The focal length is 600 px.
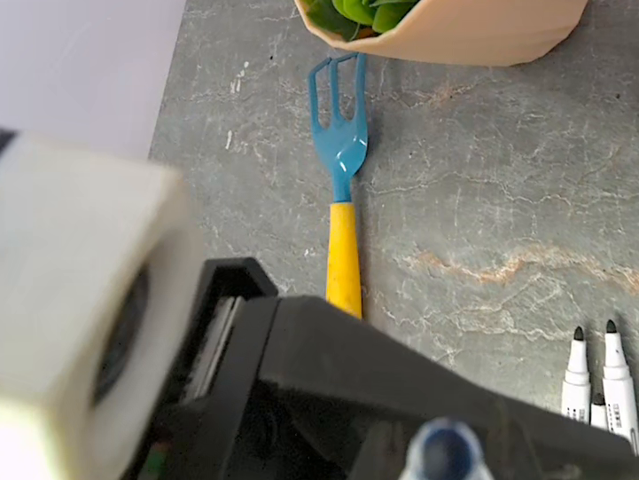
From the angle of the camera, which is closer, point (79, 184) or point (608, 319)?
point (79, 184)

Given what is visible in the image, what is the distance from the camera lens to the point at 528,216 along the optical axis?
1.056 feet

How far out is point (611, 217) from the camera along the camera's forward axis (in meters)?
0.28

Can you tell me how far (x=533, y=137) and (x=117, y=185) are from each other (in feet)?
0.92

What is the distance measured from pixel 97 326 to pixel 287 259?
1.417 feet

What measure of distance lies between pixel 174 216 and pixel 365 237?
34.5 centimetres

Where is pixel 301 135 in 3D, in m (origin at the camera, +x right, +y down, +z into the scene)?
(-0.012, -0.082, 0.495)

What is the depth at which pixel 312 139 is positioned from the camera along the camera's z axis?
484 millimetres

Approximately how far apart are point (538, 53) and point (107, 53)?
21.08 inches

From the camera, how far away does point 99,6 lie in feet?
2.19

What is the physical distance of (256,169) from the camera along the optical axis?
0.55 meters

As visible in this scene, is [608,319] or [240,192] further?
[240,192]

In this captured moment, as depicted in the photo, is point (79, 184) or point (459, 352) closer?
point (79, 184)

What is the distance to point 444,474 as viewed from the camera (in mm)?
66

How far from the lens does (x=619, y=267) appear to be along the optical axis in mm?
280

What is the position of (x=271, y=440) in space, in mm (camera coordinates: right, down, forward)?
(-9, 40, 147)

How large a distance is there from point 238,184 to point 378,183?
7.45 inches

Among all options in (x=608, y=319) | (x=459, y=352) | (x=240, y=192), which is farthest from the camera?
(x=240, y=192)

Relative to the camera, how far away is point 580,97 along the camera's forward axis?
0.29 meters

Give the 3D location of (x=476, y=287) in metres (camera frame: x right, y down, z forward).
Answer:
(0.094, 0.026, 0.352)

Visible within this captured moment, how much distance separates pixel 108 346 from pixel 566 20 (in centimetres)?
27.4

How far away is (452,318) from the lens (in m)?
0.37

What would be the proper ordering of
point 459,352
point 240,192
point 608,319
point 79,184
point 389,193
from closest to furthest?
point 79,184 < point 608,319 < point 459,352 < point 389,193 < point 240,192
